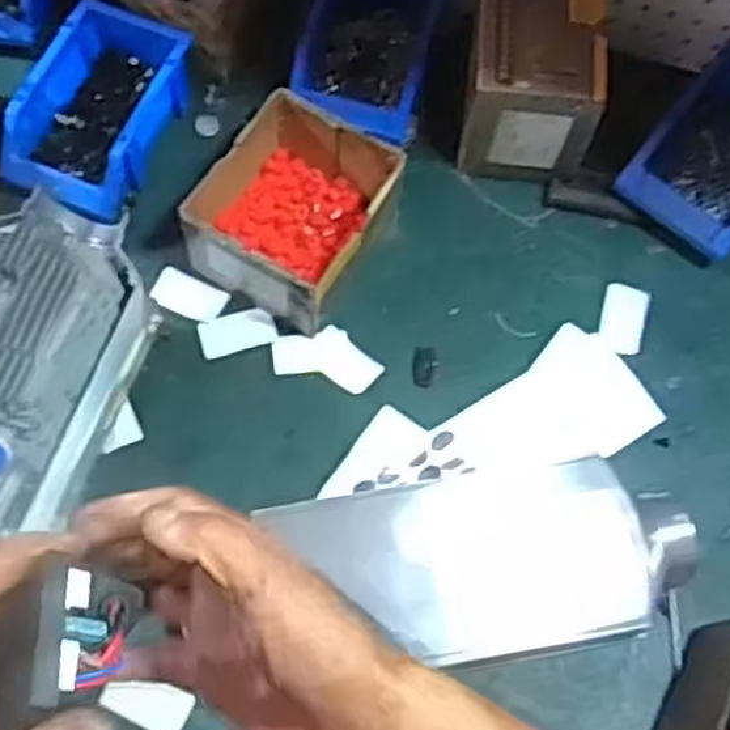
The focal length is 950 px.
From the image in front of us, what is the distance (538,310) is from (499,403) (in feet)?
0.319

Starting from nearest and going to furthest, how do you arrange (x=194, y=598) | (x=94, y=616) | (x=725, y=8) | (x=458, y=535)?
(x=94, y=616), (x=194, y=598), (x=458, y=535), (x=725, y=8)

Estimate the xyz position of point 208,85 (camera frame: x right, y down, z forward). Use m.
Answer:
(-0.152, -0.271, 0.904)

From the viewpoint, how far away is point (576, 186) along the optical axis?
874 mm

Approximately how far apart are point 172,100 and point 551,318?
402 millimetres

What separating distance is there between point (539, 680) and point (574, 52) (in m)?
0.503

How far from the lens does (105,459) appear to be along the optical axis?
778 mm

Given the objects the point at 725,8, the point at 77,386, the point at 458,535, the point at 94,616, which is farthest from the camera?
the point at 725,8

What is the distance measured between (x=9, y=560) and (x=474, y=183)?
0.637 meters

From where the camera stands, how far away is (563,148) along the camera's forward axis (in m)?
0.864

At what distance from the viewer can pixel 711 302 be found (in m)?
0.856

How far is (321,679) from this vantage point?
368mm

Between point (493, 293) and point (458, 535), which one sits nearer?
point (458, 535)

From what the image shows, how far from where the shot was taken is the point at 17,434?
0.617 m

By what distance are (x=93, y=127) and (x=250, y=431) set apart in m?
0.324

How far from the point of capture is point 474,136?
83.9cm

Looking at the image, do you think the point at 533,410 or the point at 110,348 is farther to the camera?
the point at 533,410

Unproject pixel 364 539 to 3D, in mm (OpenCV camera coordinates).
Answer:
(-1, 134, 735)

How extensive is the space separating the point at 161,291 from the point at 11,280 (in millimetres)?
211

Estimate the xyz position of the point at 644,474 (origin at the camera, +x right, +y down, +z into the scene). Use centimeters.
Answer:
(22.6, 8.8, 78.8)

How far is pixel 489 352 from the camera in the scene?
840mm

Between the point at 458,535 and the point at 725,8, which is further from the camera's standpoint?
the point at 725,8

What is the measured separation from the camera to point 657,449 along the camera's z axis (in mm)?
804
